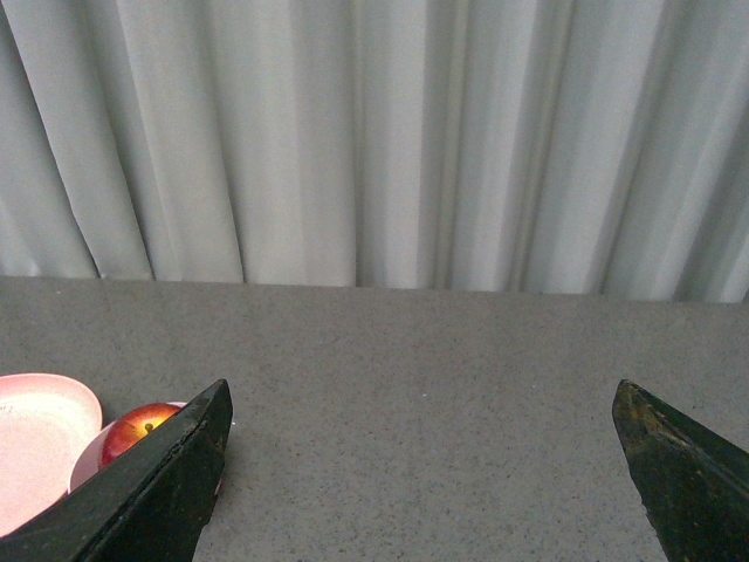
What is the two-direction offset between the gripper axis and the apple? 8.0 inches to the left, 8.7 inches down
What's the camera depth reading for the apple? 15.2 inches
